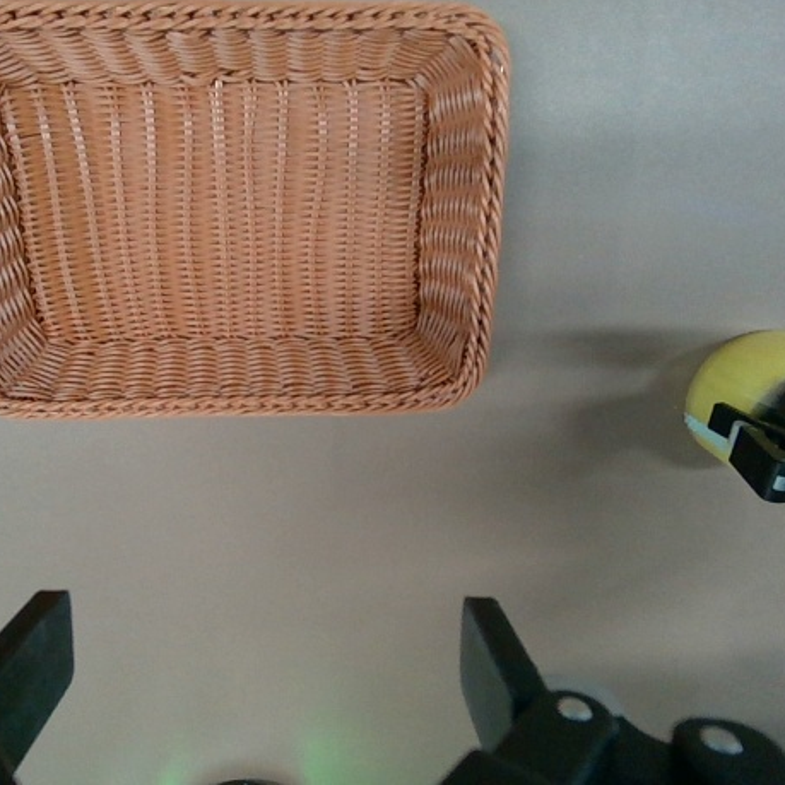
Aligning the claw with the basket near (199, 207) in the gripper frame takes seven centimetres to the left and fifteen centimetres up.
The basket near (199, 207) is at a depth of forty-five centimetres.
